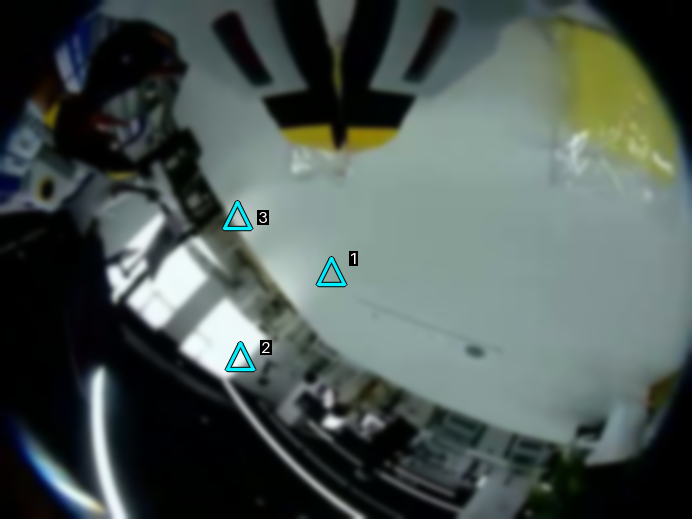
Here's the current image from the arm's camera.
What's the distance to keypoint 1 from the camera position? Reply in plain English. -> Depth: 44.3 centimeters.
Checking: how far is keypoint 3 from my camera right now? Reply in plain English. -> Around 59.0 centimeters.
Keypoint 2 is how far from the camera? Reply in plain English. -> 498.5 centimeters, roughly.
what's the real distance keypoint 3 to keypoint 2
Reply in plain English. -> About 555.1 centimeters.
